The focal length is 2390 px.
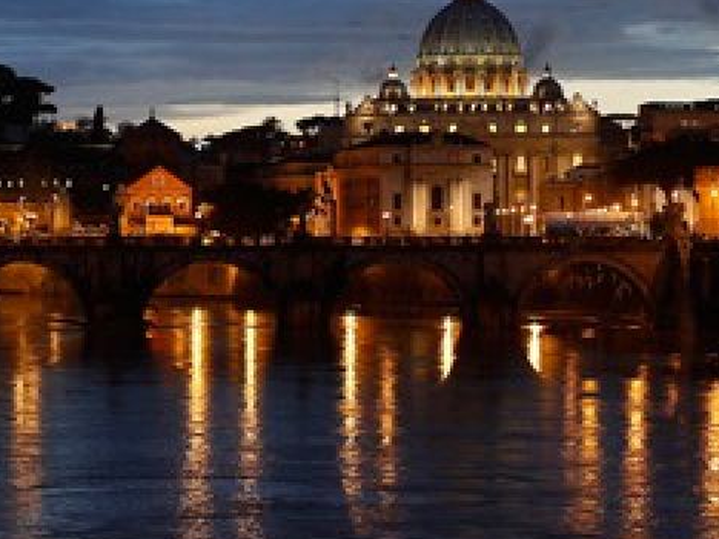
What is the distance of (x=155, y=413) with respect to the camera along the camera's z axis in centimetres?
7044

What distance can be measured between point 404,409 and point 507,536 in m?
28.4

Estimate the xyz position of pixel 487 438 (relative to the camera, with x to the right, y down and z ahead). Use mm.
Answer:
(3354, 4437, 63537)

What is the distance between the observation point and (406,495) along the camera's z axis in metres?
50.8

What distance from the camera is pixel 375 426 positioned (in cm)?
6679

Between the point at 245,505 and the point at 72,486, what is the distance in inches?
189

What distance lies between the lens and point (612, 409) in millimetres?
72726

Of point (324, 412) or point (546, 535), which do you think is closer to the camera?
point (546, 535)

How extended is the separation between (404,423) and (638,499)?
18.3 m

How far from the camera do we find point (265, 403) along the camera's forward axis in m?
74.4

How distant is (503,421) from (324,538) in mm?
24791

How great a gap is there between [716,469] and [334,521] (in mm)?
12692

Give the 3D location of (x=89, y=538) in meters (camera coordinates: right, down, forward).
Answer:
(-4.94, 4.93, 43.76)

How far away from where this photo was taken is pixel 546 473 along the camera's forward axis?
5511cm

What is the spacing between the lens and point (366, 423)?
2668 inches

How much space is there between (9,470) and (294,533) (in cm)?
1206

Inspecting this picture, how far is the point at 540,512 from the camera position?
158 ft

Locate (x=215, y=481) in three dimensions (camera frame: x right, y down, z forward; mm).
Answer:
(-3209, 4731, 53447)

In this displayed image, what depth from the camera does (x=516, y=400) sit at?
3008 inches
